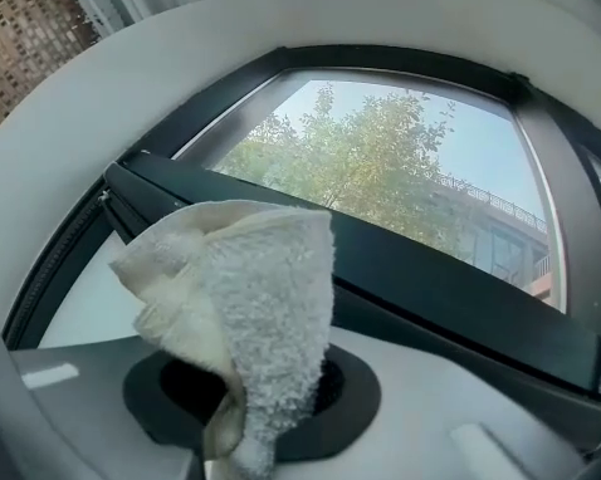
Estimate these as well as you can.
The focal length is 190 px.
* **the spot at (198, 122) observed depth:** 44.0 cm
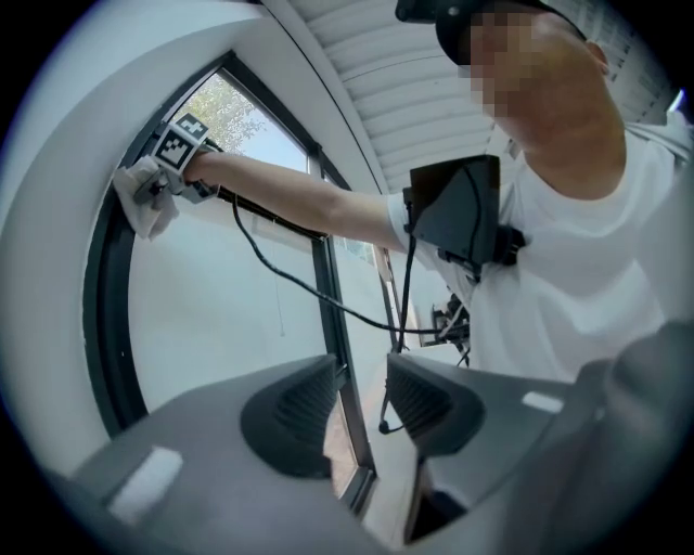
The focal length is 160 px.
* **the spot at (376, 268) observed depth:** 202.6 cm
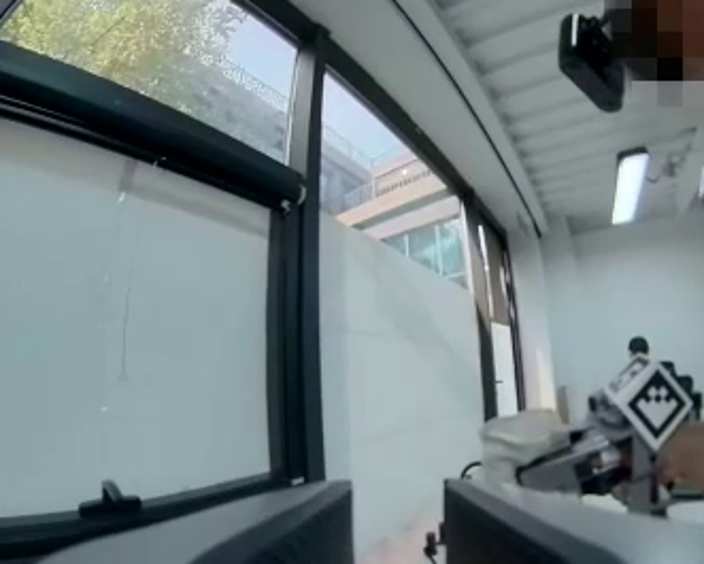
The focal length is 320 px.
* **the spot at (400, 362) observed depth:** 108.9 cm
